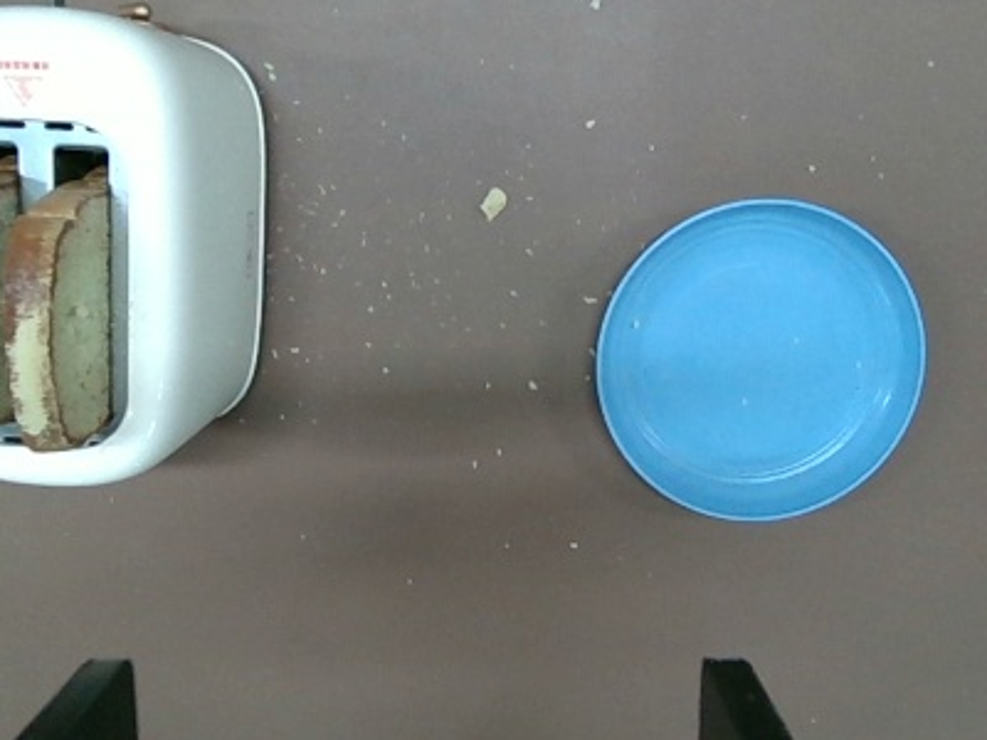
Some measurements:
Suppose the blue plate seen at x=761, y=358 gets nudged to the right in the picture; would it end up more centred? No
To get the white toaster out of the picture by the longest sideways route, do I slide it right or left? Right
